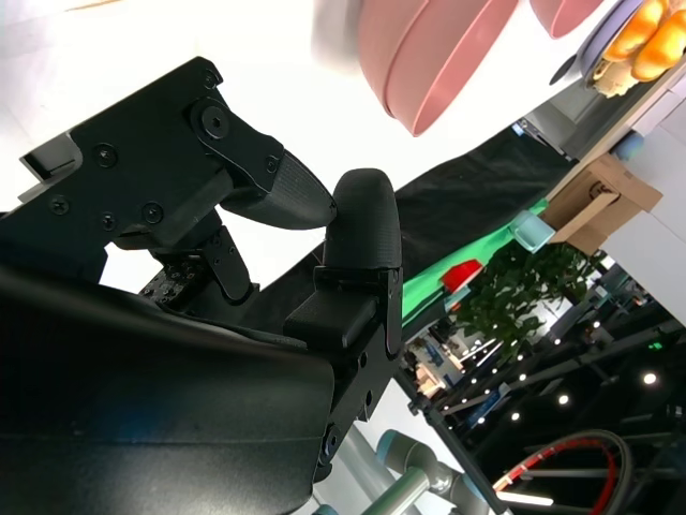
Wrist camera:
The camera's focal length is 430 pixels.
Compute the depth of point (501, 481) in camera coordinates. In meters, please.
Around 4.156 m.
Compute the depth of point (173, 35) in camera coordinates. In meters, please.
Around 0.212 m.
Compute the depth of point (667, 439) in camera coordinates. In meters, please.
Around 3.210 m.
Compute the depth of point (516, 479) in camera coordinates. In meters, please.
Around 4.112 m.
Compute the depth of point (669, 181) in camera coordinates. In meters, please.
Around 1.822 m.
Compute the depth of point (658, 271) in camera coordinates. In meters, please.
Around 2.032 m.
